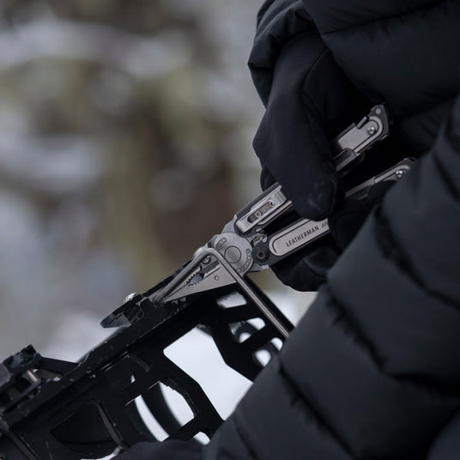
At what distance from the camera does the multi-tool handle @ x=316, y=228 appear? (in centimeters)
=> 65.4cm
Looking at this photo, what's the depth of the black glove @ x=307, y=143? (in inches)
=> 23.7in
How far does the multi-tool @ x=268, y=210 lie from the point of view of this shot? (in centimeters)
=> 65.8cm
